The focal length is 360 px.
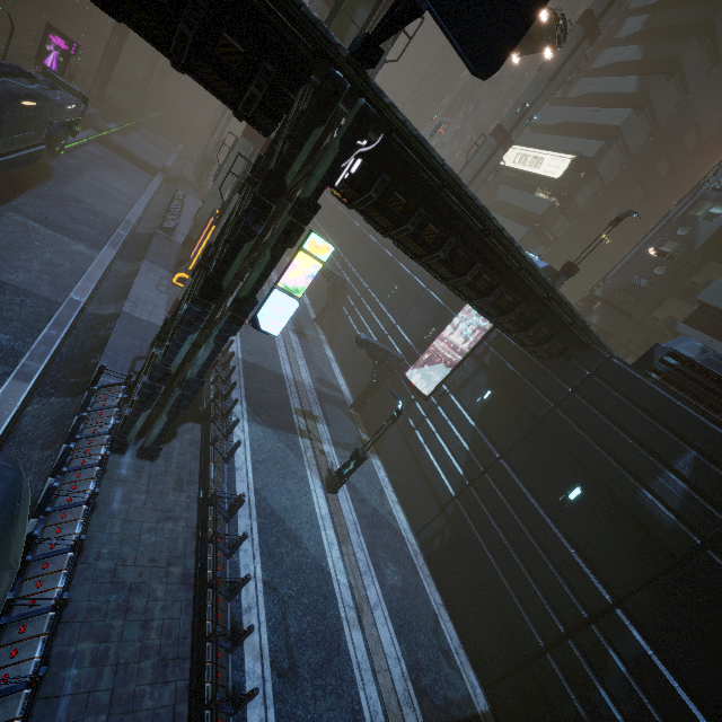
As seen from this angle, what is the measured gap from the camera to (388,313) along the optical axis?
26469 millimetres

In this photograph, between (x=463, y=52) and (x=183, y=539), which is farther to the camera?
(x=183, y=539)

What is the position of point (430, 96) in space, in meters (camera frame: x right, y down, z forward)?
(12.42, -47.36, 64.62)

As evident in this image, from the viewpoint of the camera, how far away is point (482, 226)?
11039mm

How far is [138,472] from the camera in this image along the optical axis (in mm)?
11289

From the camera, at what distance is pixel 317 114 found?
7832 millimetres

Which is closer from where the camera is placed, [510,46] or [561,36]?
[510,46]

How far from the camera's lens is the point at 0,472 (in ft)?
16.2

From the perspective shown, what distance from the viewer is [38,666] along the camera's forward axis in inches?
248

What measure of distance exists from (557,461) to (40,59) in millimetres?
49501

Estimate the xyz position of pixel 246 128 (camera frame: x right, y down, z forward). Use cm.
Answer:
(-766, -1558, 2414)

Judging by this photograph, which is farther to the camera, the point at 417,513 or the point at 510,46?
the point at 417,513

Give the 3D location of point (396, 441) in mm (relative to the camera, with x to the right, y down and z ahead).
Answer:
(2081, 4724, 21141)

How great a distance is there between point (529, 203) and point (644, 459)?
30.9 metres

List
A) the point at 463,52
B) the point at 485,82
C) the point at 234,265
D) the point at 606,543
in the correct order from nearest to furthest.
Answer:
1. the point at 463,52
2. the point at 234,265
3. the point at 606,543
4. the point at 485,82

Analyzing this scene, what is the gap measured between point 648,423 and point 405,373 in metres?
11.1

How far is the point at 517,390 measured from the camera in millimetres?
16422

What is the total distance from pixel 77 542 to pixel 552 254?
137 ft

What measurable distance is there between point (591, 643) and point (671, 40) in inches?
1864

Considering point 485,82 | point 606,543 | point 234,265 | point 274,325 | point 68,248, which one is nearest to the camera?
point 234,265

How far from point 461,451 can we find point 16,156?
26620mm

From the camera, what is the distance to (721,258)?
75.8ft

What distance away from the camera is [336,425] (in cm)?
2134
